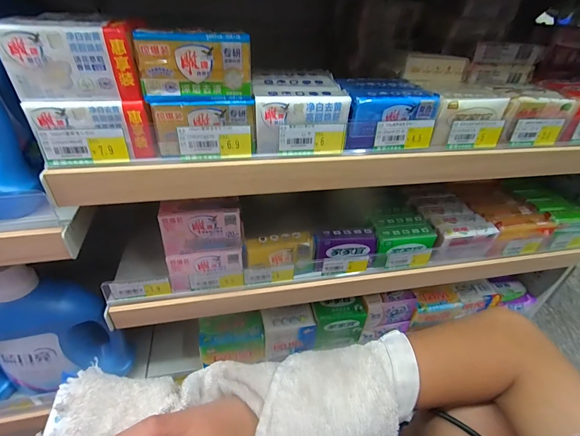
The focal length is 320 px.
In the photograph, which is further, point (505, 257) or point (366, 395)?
point (505, 257)

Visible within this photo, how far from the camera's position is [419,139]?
41.0 cm

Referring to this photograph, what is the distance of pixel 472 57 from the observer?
18.68 inches

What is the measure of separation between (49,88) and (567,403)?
0.506m

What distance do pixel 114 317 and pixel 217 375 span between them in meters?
0.271

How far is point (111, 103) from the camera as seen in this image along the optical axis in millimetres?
316

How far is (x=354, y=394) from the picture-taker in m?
0.247

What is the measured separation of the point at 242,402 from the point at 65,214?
1.018 ft

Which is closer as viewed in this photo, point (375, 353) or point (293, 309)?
point (375, 353)

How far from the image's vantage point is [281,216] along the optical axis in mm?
1347

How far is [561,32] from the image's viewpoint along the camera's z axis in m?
0.566

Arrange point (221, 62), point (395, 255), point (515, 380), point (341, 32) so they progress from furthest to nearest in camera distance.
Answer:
1. point (341, 32)
2. point (395, 255)
3. point (221, 62)
4. point (515, 380)

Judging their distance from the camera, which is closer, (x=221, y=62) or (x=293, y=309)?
(x=221, y=62)

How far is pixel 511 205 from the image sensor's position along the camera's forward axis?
0.639 m

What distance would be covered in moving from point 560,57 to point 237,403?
786 mm

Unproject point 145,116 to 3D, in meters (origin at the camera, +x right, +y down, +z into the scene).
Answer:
(-0.151, -0.106, 0.330)

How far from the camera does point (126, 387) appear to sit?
8.60 inches

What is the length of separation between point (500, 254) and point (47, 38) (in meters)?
0.745

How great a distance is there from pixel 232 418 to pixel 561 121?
0.550 meters

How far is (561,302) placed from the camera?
1100mm

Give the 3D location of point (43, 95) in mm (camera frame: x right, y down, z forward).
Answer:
(-235, -117, 301)

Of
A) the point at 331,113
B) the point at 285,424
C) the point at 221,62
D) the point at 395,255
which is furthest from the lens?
the point at 395,255

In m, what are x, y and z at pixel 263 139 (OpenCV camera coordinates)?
(-0.030, -0.091, 0.368)
